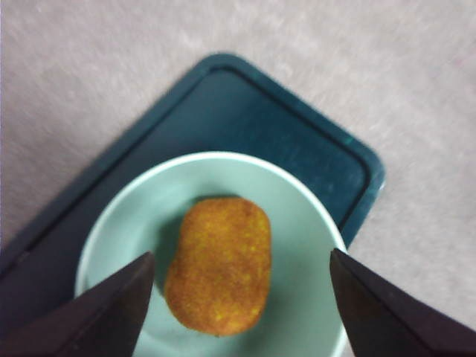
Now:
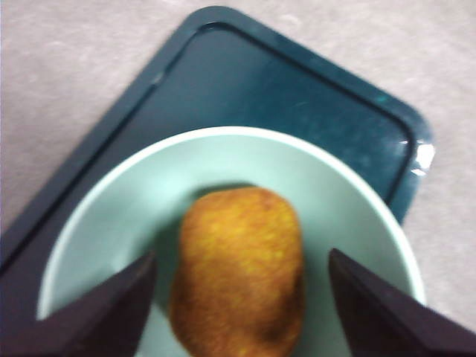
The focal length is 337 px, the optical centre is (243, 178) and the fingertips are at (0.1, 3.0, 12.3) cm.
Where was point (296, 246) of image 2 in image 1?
[266, 244]
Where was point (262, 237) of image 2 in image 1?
[241, 235]
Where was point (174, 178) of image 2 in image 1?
[180, 187]
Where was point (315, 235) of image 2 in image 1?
[282, 239]
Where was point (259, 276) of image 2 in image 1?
[236, 262]
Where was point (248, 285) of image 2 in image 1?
[227, 268]
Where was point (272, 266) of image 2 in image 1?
[247, 256]
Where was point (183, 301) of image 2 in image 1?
[178, 277]
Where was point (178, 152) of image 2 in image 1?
[188, 168]
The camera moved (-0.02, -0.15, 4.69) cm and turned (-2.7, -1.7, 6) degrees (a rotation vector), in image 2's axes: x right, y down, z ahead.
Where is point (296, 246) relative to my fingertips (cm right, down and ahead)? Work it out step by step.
In image 1: (266, 244)
Lens distortion: small
With the camera's turn undone = (266, 244) rotated by (2.7, 1.7, -6) degrees = (282, 225)
Disparity in y = 225 - 246 = -21 px
Pixels from centre = 225 - 178 = 47 px
Depth = (focal length · move down - pixels from centre · move ahead) / disparity = (337 · (-0.15) - 47 · 4.69) / (-21) = (-50.55 - 220.43) / (-21) = -270.98 / (-21) = 12.9 cm
Right of the camera = (x - centre x) · depth / focal length = (296 - 243) · 12.9 / 337 = 2.0 cm
Down from the camera = (y - centre y) · depth / focal length = (246 - 178) · 12.9 / 337 = 2.6 cm
From the fingertips = (right, down, depth) - fingertips = (2.0, 2.6, 12.9) - (0.1, 3.0, 12.3) = (1.9, -0.4, 0.6) cm
Is that point where the fingertips would close? maybe
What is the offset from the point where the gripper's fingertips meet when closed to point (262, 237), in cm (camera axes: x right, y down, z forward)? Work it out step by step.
In image 1: (241, 235)
Lens distortion: small
With the camera's turn undone = (241, 235) rotated by (2.7, 1.7, -6) degrees = (256, 218)
Disparity in y = 218 - 237 = -19 px
Pixels from centre = 218 - 178 = 40 px
Depth = (focal length · move down - pixels from centre · move ahead) / disparity = (337 · (-0.15) - 40 · 4.69) / (-19) = (-50.55 - 187.6) / (-19) = -238.15 / (-19) = 12.5 cm
Right of the camera = (x - centre x) · depth / focal length = (262 - 243) · 12.5 / 337 = 0.7 cm
Down from the camera = (y - centre y) · depth / focal length = (237 - 178) · 12.5 / 337 = 2.2 cm
From the fingertips = (right, down, depth) - fingertips = (0.7, 2.2, 12.5) - (0.1, 3.0, 12.3) = (0.6, -0.8, 0.2) cm
Is that point where the fingertips would close? yes
